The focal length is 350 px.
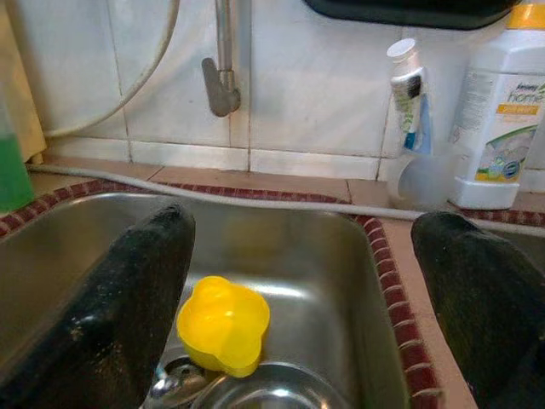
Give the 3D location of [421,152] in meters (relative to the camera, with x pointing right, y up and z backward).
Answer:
(0.163, 0.053, -0.370)

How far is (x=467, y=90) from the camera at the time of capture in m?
0.407

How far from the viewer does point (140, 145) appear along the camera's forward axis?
1.672 ft

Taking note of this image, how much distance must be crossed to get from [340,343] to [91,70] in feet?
1.597

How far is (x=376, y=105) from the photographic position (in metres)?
0.454

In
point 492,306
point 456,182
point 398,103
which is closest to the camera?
point 492,306

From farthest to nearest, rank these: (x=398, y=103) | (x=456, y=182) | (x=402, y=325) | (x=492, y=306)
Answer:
(x=456, y=182) → (x=398, y=103) → (x=402, y=325) → (x=492, y=306)

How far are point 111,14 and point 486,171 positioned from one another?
0.509 meters

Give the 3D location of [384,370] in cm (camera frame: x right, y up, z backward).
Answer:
(8.5, -12.9, -25.8)

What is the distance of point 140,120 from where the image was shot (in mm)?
496

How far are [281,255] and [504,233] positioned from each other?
265 mm

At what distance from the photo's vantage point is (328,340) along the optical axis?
0.401m

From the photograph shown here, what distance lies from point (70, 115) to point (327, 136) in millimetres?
380

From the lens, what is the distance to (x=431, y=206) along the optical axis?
0.388m

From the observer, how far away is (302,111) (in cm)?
46.7

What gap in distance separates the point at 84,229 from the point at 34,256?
0.212 feet

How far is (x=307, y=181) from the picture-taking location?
18.95 inches

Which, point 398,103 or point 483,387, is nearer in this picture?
point 483,387

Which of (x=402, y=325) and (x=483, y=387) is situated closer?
(x=483, y=387)

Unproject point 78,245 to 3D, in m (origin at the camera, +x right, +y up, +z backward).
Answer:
(-0.251, -0.058, -0.438)

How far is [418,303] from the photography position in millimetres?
268

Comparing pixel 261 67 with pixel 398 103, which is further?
pixel 261 67
